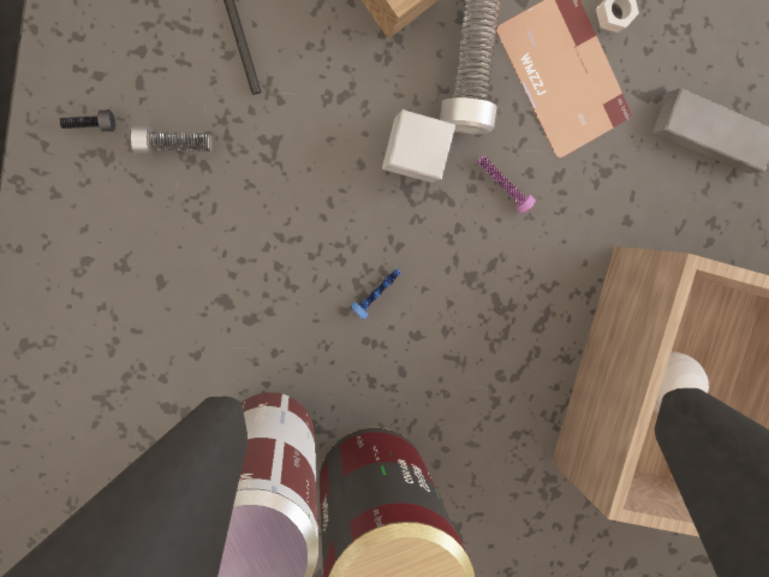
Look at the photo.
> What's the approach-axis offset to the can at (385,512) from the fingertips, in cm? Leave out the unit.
9.5
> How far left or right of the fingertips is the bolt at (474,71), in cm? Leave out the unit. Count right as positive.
3.6
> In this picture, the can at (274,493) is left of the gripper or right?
left
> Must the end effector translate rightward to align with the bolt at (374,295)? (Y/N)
N.
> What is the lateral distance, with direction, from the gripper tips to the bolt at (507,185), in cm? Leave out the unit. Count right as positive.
6.1
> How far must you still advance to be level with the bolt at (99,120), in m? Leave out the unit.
0.233
